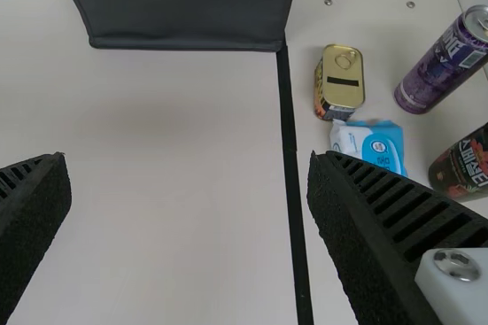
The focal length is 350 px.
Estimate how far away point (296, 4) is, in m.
0.592
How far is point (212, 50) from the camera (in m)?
0.543
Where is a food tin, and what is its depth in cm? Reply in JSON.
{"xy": [340, 86], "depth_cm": 46.7}
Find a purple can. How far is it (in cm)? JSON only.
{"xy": [466, 46], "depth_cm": 38.1}
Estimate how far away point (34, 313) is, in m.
0.384
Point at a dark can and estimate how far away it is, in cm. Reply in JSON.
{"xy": [464, 171], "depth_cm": 39.5}
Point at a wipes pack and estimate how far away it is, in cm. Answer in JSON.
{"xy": [375, 143], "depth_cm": 42.3}
